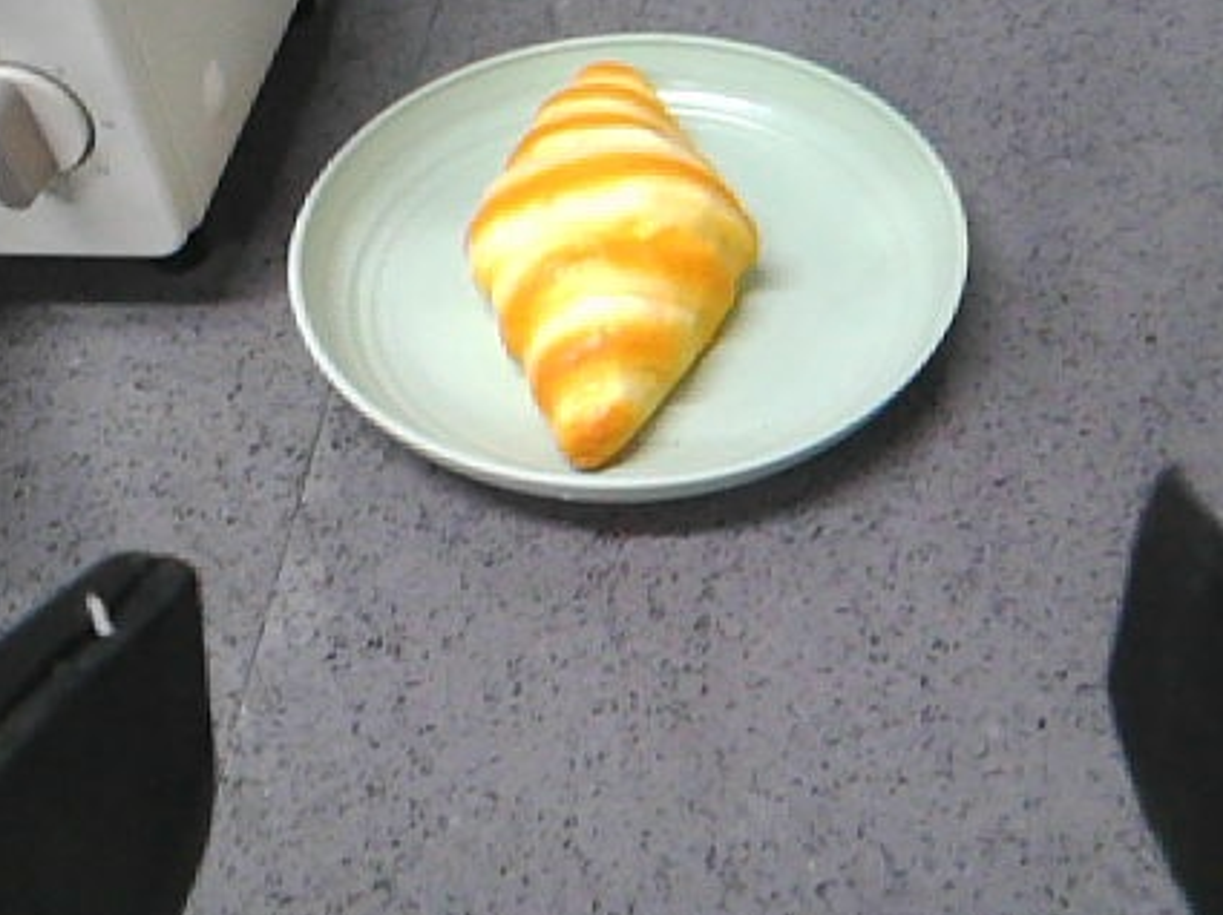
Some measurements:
Where should a robot be, left or right of the plate at <853, 289>, to push it away from the side edge of the picture it's nearest?
right
Would the plate at <853, 289> have to move rightward in the picture to reach its centre?
no
